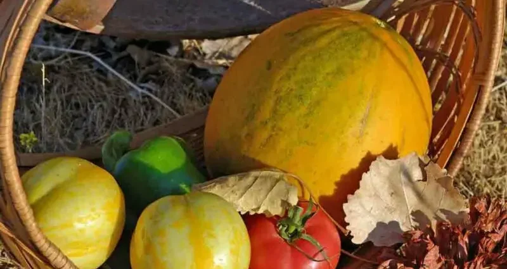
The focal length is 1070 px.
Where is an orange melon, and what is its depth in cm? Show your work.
Pixel: (320, 102)
Opposite edges: (206, 133), (424, 76)
Size in the image = sqrt((424 - 206)^2 + (133 - 76)^2) = 225 px
Physical size ≈ 20.5 cm
Distance from the camera = focal length * physical size / size in the image = 1070 * 20.5 / 225 = 97.5 cm
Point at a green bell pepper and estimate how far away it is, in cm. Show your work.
Pixel: (150, 168)
Opposite edges: (102, 159), (205, 178)
Size in the image = sqrt((205 - 102)^2 + (178 - 159)^2) = 105 px
Physical size ≈ 9.7 cm
Distance from the camera = focal length * physical size / size in the image = 1070 * 9.7 / 105 = 98.8 cm
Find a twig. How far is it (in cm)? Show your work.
Pixel: (113, 71)
Opposite edges: (33, 43), (180, 114)
Size in the image = sqrt((180 - 33)^2 + (114 - 43)^2) = 163 px
Physical size ≈ 20.5 cm
Distance from the camera = focal length * physical size / size in the image = 1070 * 20.5 / 163 = 134.6 cm
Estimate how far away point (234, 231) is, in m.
0.886
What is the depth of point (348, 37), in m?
0.974
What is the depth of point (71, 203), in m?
0.893
